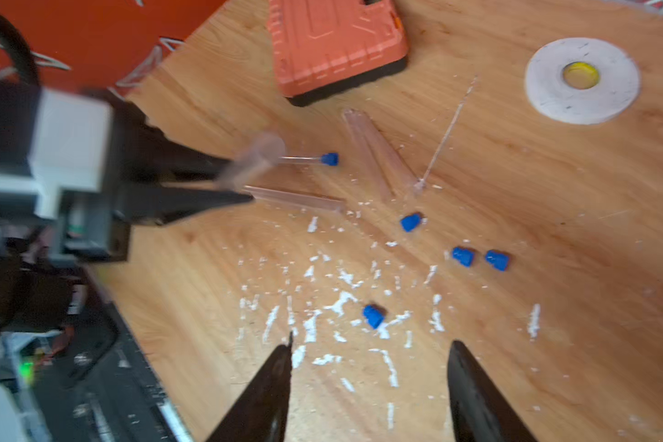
Prompt: Relative to my fingertips, how far to the side is the capped tube at <302, 159>? Answer in a sentence.
Response: Relative to the jaws, the side-to-side position of the capped tube at <302, 159> is 0.097 m to the left.

Prompt: Ignoring left-right and up-down, how far ahead of the fingers along the approach axis is the capped tube at <302, 159>? Answer in a sentence.
Response: Depth-wise, along the approach, the capped tube at <302, 159> lies in front of the fingers by 0.330 m.

